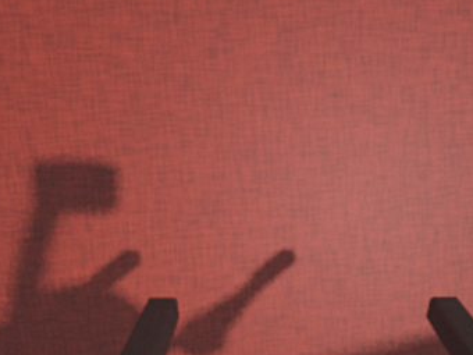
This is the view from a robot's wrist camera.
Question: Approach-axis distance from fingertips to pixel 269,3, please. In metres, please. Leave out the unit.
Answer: 0.127

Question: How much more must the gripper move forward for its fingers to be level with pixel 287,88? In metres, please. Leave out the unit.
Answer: 0.114

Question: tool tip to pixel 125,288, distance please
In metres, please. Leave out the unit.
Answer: 0.123

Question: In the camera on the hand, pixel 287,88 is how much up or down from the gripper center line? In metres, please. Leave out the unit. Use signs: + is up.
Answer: +0.052

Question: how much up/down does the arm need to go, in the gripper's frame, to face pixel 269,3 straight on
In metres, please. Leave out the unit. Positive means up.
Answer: +0.090

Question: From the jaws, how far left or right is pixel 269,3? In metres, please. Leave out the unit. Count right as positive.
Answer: -0.009

